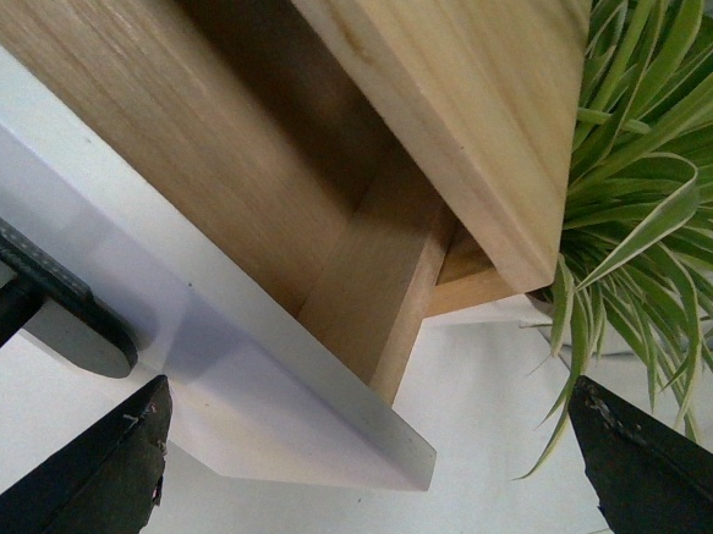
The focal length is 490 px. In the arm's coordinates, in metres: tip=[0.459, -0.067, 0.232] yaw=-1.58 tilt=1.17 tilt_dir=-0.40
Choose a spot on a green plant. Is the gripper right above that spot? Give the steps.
Green plant: at (640, 176)
Where the gripper would land: (360, 387)
Offset right in the image ≈ 0.179 m
Offset up in the image ≈ 0.140 m
Image right, in the arm's axes = (cos(yaw), sin(yaw)) = (cos(-1.58), sin(-1.58)) = (-0.009, -1.000)
Image up, in the arm's axes = (-sin(yaw), cos(yaw)) = (1.000, -0.009)
Move = offset right × image right + offset up × image up = 0.179 × (-0.009, -1.000) + 0.140 × (1.000, -0.009) = (0.138, -0.180) m
Goal = tip + move = (0.459, -0.067) + (0.138, -0.180) = (0.597, -0.247) m
Length of the move = √(0.138² + (-0.180)²) = 0.227 m
Lined up (within 0.02 m)? 0.227 ≥ 0.02, so no
